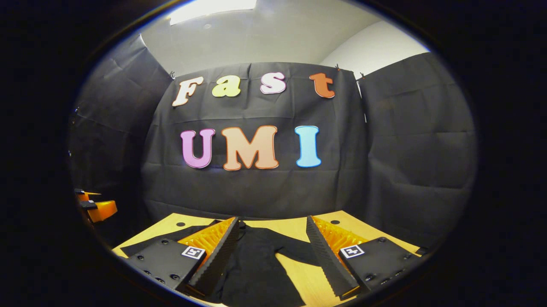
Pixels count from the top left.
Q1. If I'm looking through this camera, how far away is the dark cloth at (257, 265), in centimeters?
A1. 35.6 centimeters

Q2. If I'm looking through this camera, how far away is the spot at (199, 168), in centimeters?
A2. 87.1 centimeters

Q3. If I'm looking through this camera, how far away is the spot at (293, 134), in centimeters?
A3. 87.7 centimeters

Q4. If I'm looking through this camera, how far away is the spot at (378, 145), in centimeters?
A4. 83.4 centimeters

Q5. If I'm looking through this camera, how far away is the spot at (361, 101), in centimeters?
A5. 91.8 centimeters

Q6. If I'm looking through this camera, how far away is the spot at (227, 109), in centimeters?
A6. 87.7 centimeters

